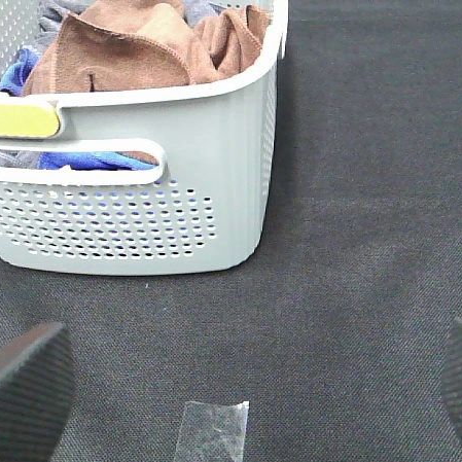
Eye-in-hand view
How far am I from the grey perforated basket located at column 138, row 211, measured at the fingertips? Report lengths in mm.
249 mm in a straight line.

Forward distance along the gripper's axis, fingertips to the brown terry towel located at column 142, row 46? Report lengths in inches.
14.5 in ahead.

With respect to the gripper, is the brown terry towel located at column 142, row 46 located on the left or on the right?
The brown terry towel located at column 142, row 46? left.

